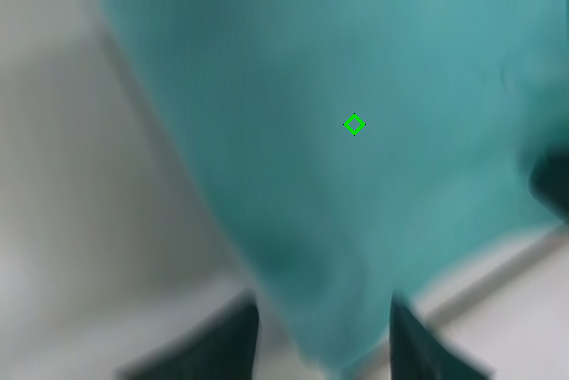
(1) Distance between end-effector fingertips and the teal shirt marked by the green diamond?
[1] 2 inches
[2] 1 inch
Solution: 1
